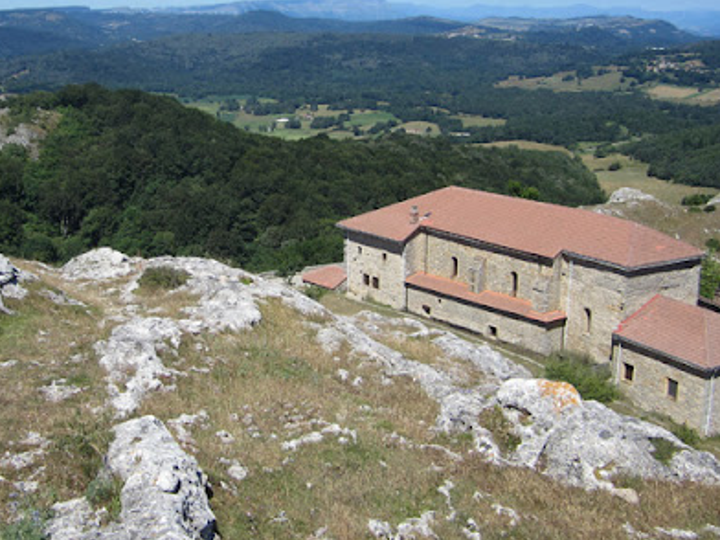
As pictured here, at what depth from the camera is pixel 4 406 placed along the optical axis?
48.3ft

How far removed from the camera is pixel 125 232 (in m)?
71.9

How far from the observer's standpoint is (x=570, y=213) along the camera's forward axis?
36594mm

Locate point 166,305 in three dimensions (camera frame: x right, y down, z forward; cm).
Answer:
(-690, 128, 2489)

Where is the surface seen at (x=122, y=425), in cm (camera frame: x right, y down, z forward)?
(-454, 297, 1332)

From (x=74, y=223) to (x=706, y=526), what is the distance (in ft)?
227

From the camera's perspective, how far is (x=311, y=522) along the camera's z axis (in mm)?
12372

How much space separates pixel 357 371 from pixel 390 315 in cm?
1854

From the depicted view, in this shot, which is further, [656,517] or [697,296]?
[697,296]

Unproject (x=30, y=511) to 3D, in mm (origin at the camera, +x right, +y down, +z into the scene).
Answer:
(-5054, 3715, 10586)

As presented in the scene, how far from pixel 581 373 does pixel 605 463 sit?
51.4ft

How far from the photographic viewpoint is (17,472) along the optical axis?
1203cm

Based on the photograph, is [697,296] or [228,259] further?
[228,259]

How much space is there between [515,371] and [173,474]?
62.5ft

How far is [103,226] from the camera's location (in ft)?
235

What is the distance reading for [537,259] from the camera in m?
35.5

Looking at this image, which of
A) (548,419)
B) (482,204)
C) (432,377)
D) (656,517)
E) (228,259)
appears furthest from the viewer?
(228,259)

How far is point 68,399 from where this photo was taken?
15.7 m

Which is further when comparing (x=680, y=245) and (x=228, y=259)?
(x=228, y=259)

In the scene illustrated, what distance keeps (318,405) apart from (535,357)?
20685mm

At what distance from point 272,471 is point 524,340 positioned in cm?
2440

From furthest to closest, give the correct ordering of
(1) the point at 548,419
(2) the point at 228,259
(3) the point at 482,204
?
(2) the point at 228,259 → (3) the point at 482,204 → (1) the point at 548,419

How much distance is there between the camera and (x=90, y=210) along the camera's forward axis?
73.2 metres
